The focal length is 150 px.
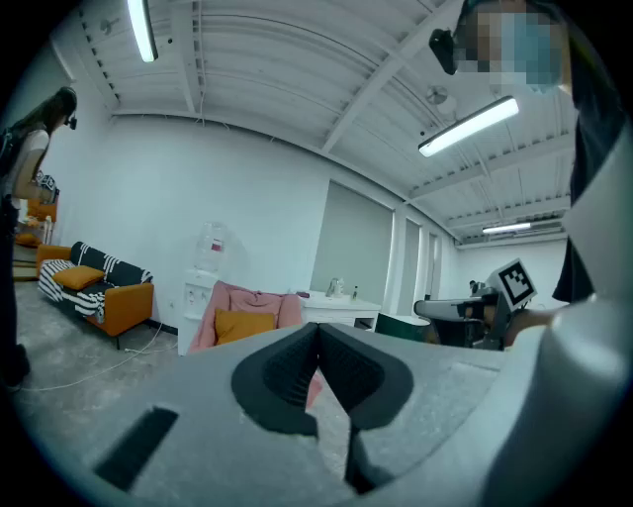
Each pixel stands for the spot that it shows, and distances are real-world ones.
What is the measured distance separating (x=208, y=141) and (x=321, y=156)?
164.7 centimetres

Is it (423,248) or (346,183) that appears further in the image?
(423,248)

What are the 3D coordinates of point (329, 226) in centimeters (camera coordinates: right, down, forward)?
(19.1, -35.3, 218.6)

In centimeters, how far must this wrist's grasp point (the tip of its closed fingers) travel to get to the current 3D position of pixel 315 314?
135.2

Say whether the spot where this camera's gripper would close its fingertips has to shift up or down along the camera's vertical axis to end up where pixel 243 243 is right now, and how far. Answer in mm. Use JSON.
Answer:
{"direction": "up", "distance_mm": 132}

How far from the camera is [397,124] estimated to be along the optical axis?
137.3 cm

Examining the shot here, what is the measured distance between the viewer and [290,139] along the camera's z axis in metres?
1.747

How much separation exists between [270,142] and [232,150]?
534 millimetres

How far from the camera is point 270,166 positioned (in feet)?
5.833

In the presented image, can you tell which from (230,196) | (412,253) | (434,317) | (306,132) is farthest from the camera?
(412,253)

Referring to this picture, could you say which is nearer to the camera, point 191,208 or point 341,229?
point 191,208

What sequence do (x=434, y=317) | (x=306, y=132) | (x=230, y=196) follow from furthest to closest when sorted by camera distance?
(x=306, y=132), (x=230, y=196), (x=434, y=317)

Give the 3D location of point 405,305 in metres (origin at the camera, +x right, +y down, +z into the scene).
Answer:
(1.866, 1.177, 2.797)

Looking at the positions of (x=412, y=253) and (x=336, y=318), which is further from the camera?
(x=412, y=253)

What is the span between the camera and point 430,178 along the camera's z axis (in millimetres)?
2121

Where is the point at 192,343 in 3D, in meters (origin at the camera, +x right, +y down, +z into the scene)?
(-0.616, 0.461, 0.540)

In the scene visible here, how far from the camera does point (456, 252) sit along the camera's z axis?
392.3cm

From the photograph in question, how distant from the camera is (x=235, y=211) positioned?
1581 millimetres

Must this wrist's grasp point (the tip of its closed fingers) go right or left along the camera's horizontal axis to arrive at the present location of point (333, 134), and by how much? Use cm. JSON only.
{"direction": "right", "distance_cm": 20.0}

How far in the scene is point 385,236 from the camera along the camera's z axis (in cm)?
267.9

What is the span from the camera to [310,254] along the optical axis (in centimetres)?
189.8

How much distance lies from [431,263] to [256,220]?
4.221 m

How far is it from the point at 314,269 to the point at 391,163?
6.812 feet

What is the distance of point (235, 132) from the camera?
1603 mm

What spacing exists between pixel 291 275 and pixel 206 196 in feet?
4.543

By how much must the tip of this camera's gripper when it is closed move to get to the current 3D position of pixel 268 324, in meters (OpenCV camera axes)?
(-0.314, 0.416, 0.753)

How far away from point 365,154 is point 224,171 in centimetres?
202.2
